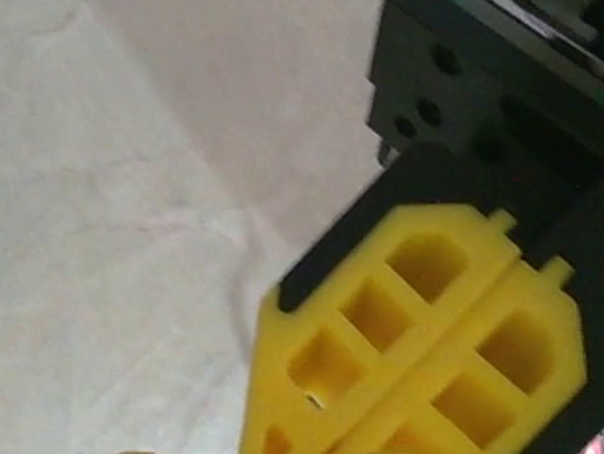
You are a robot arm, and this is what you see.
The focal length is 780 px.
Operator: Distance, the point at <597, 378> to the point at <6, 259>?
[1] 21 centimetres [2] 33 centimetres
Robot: 1
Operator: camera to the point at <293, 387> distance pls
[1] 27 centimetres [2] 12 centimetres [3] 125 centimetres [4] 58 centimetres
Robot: 2
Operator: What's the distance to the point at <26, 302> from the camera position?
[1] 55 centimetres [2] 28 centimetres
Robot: 2
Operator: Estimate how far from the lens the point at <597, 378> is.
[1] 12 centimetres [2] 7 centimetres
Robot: 1
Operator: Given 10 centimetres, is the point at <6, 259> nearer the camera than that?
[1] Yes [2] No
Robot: 2
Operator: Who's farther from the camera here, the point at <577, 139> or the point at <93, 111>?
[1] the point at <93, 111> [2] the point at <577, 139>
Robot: 1
